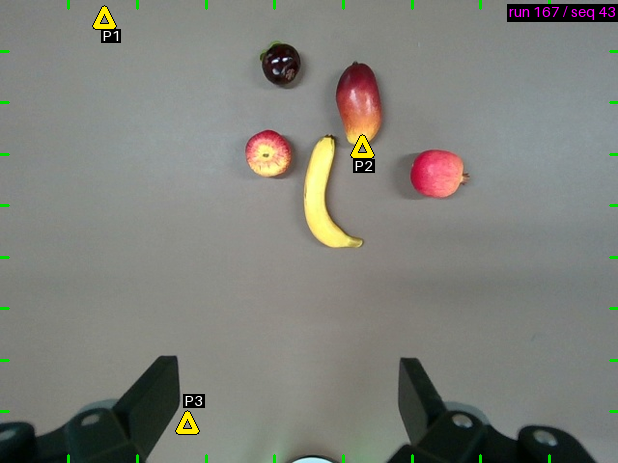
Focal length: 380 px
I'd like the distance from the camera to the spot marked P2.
627 millimeters.

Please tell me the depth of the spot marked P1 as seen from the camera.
628 millimeters.

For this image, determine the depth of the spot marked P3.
740 millimeters.

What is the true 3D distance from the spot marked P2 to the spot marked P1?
487 millimeters.

